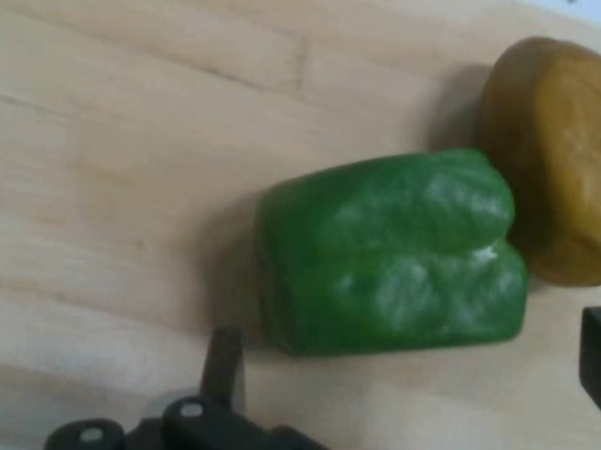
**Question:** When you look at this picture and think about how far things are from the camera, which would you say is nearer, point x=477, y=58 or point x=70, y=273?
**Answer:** point x=70, y=273

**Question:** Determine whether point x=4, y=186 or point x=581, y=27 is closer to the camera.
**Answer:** point x=4, y=186

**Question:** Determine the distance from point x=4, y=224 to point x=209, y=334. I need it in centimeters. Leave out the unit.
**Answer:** 7.8

